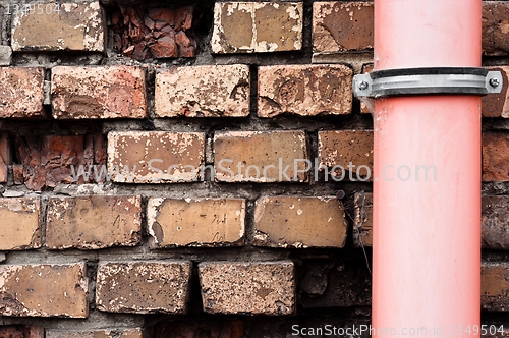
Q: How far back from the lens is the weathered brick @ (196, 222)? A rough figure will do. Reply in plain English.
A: The weathered brick @ (196, 222) is at a depth of 107 centimeters.
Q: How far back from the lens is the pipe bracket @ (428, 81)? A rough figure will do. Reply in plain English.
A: The pipe bracket @ (428, 81) is at a depth of 89 centimeters.
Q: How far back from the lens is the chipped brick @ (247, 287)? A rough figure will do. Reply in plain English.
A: The chipped brick @ (247, 287) is at a depth of 106 centimeters.
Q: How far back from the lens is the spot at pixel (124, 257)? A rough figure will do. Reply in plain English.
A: The spot at pixel (124, 257) is at a depth of 108 centimeters.
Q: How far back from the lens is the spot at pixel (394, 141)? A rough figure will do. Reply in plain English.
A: The spot at pixel (394, 141) is at a depth of 91 centimeters.
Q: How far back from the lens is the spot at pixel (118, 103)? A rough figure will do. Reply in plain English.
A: The spot at pixel (118, 103) is at a depth of 107 centimeters.
